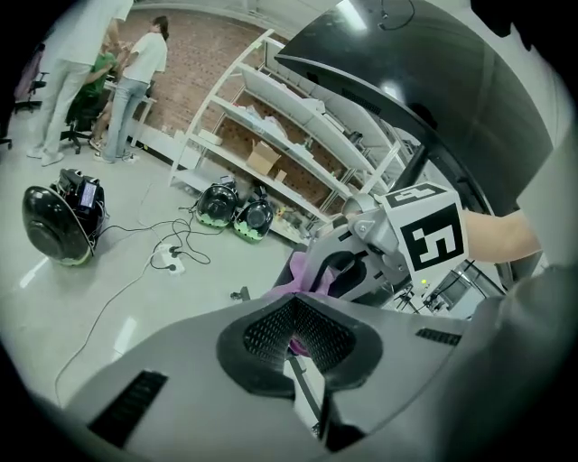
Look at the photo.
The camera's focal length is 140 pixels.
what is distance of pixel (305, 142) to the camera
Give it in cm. 161.2 cm
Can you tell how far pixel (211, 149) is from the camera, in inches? 44.5 in
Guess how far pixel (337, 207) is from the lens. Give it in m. 2.352 m
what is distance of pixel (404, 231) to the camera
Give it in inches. 3.7 in
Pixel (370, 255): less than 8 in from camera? Yes
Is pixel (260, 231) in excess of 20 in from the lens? Yes
